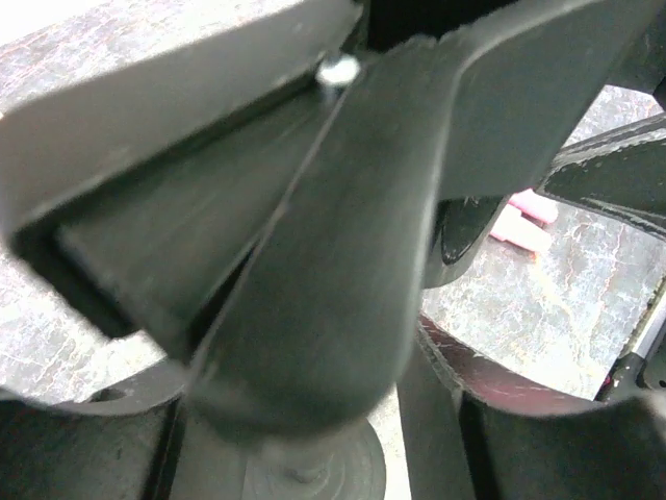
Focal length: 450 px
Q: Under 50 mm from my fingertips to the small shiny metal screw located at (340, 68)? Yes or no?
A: no
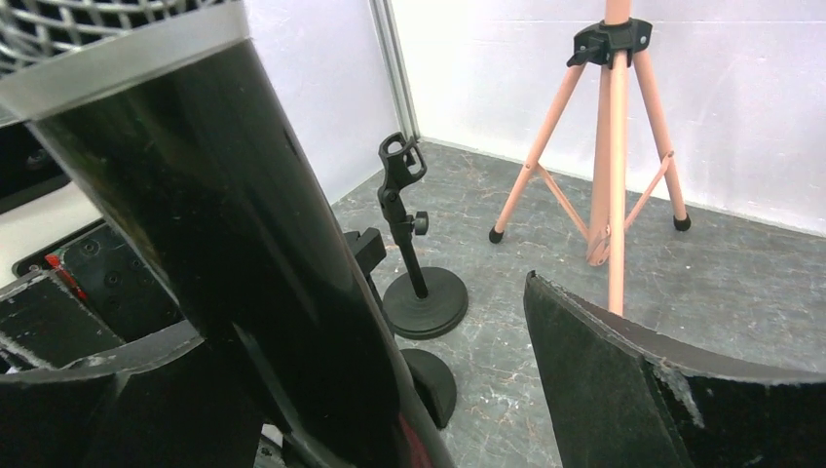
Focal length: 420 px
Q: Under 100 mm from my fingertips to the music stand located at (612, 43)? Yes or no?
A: no
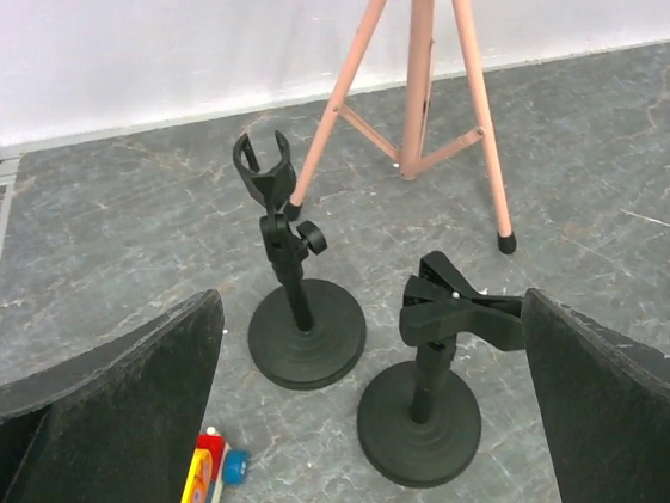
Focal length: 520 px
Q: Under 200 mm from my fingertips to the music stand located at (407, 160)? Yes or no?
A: no
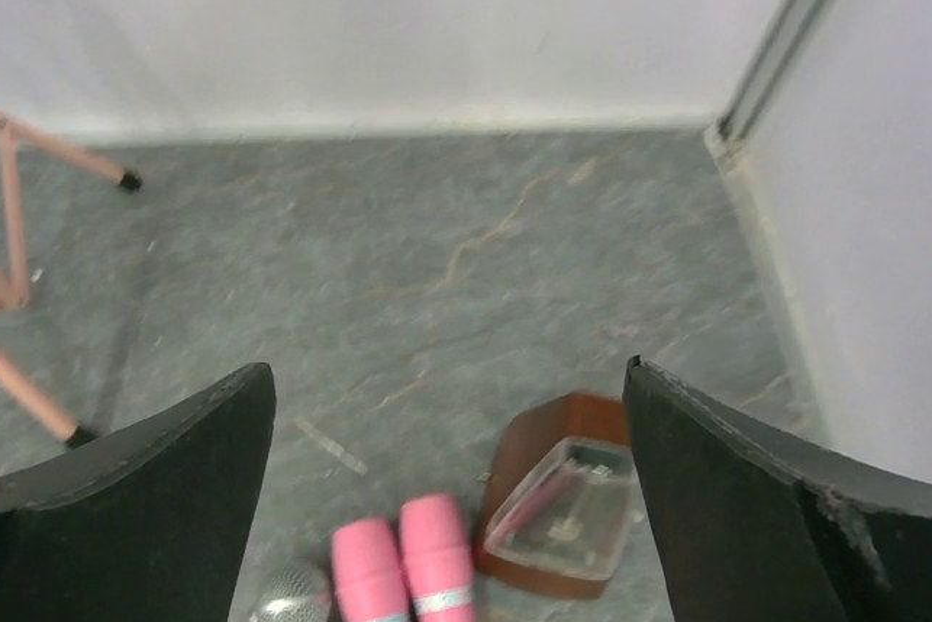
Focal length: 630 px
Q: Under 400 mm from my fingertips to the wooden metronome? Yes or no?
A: yes
